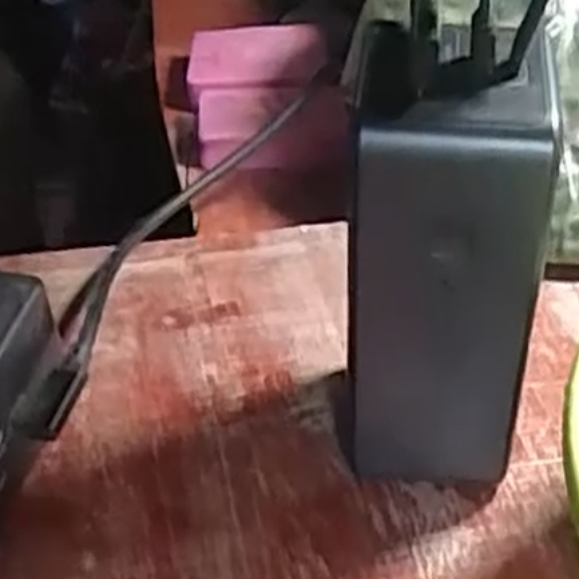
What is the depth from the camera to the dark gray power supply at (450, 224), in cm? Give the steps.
Edges: (402, 23), (369, 478)
Actual size parallel to the image plane: about 12.5 cm
Size in the image = sqrt((402 - 369)^2 + (478 - 23)^2) = 456 px
Focal length: about 1040 px
Distance = focal length * actual size / size in the image = 1040 * 12.5 / 456 = 28.5 cm
